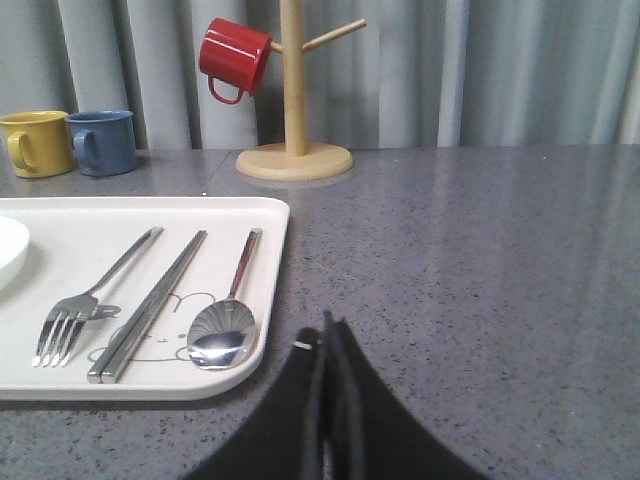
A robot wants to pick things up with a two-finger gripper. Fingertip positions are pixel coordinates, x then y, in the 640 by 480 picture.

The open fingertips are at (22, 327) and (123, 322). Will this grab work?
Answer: Yes

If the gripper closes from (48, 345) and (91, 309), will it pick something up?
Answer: No

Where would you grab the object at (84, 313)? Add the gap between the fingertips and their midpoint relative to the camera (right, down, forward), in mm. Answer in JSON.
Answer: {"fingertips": [[37, 325], [108, 325]], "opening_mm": 42, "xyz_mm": [-143, 57, 290]}

